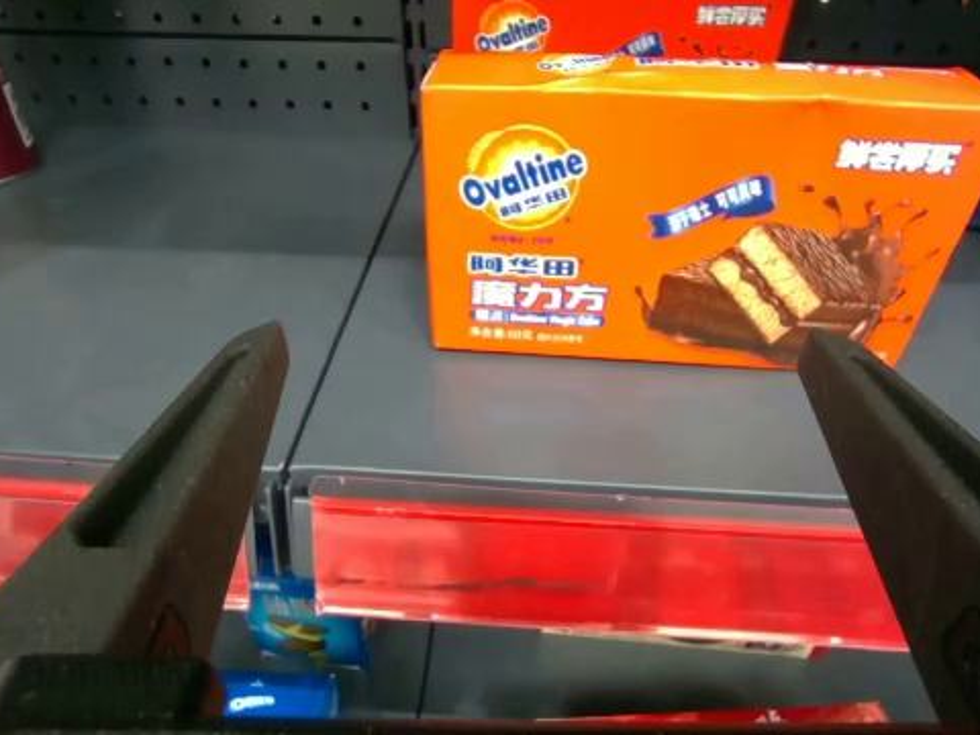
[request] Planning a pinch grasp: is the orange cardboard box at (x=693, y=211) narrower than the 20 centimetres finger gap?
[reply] Yes.
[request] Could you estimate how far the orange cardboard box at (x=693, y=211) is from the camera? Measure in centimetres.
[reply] 23.7
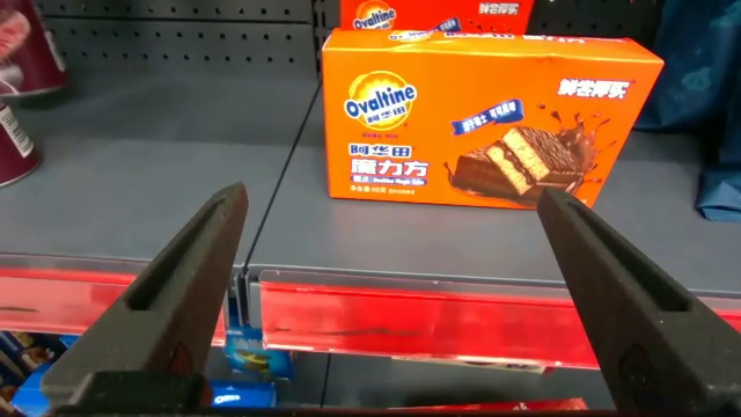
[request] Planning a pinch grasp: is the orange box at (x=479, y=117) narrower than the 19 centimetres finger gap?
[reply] Yes.
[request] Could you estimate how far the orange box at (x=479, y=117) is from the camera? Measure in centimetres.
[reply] 23.7
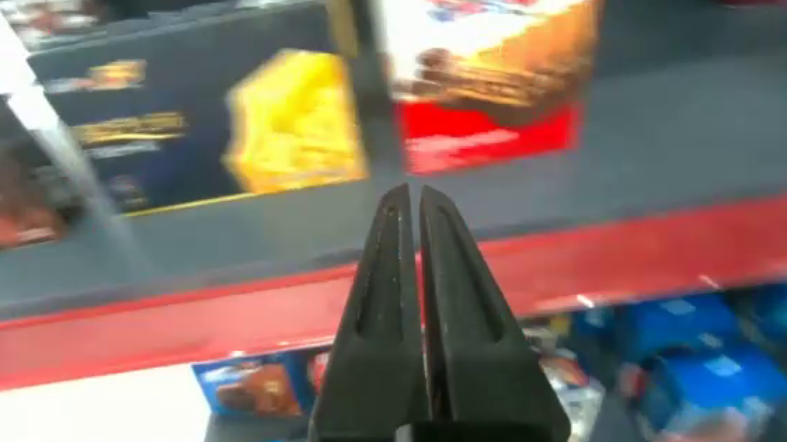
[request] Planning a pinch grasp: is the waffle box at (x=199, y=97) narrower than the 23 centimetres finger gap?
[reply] Yes.
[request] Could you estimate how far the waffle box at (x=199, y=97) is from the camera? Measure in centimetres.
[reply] 24.2
